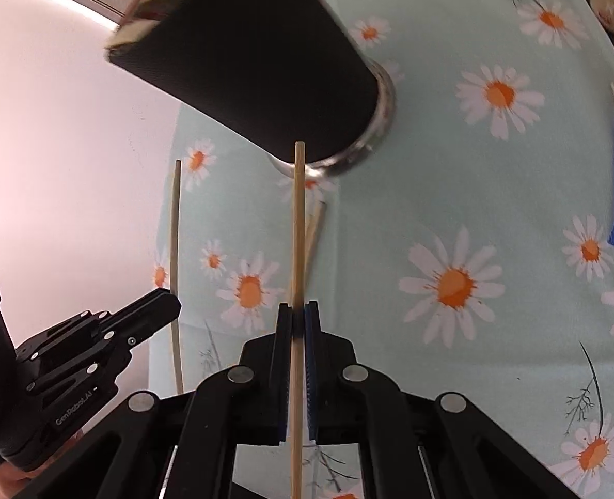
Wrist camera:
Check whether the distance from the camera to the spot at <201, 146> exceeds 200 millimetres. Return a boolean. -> true
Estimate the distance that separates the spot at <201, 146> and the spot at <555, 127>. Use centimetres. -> about 32.9 centimetres
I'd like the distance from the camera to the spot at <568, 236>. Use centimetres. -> about 13.9 centimetres
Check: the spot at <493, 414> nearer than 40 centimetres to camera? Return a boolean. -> true
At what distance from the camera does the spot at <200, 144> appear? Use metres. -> about 0.323 metres
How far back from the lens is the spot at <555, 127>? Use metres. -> about 0.146 metres
